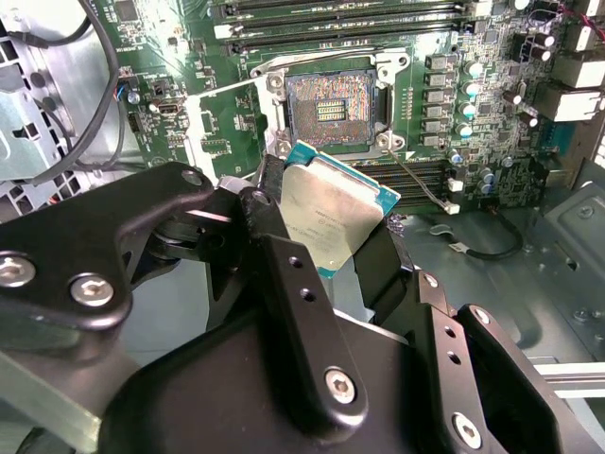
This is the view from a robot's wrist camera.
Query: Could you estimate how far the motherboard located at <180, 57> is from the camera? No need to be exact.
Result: I'd estimate 24 centimeters.
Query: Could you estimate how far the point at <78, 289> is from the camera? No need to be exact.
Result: I'd estimate 6 centimeters.
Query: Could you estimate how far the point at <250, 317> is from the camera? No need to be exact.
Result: I'd estimate 8 centimeters.
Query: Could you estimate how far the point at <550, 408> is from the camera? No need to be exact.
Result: I'd estimate 8 centimeters.
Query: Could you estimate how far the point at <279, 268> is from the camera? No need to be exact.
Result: I'd estimate 8 centimeters.
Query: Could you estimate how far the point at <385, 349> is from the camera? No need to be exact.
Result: I'd estimate 9 centimeters.
